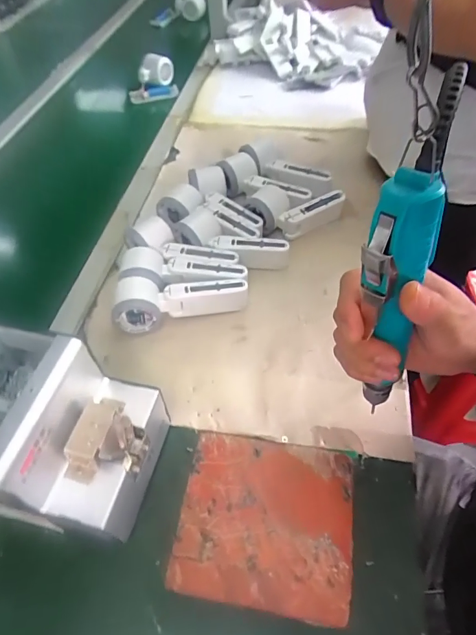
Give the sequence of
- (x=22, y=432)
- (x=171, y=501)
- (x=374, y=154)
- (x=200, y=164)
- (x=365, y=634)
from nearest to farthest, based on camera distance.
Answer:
(x=22, y=432) < (x=365, y=634) < (x=171, y=501) < (x=374, y=154) < (x=200, y=164)

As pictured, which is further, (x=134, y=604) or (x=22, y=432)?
(x=134, y=604)

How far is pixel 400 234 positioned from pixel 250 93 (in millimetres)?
777

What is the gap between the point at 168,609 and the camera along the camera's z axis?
13.44 inches

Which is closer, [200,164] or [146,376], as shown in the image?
[146,376]

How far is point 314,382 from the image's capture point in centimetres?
45.9

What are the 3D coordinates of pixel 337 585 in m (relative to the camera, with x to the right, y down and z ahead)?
(0.077, 0.206, 0.314)

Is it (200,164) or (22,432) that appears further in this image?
(200,164)

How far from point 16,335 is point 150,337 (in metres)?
0.18

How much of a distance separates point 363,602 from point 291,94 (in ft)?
2.90

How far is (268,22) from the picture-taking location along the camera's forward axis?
92.6 cm

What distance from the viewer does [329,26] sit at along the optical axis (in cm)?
103.0

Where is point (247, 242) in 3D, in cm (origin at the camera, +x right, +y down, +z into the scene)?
(1.3, -10.1, 54.8)

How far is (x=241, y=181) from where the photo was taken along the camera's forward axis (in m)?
0.65

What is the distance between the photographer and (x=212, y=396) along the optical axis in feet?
1.50

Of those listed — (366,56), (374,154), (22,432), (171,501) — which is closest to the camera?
(22,432)

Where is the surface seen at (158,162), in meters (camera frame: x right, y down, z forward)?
(-0.141, -0.277, 0.733)

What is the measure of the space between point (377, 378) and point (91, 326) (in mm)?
353

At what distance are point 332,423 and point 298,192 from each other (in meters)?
0.35

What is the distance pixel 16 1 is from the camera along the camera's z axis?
1.41 metres

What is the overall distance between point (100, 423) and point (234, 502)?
0.13m

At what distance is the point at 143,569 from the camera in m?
0.36

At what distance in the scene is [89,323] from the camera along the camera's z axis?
1.667 ft
